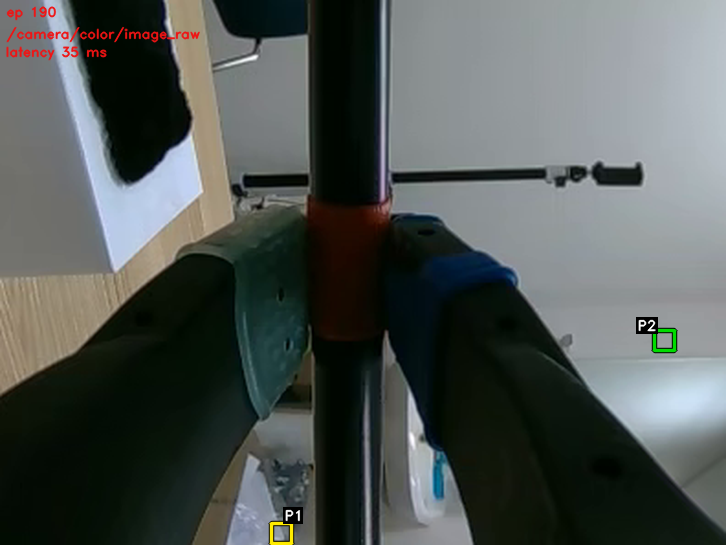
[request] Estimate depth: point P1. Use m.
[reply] 2.27
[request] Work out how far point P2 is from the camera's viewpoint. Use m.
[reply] 2.55
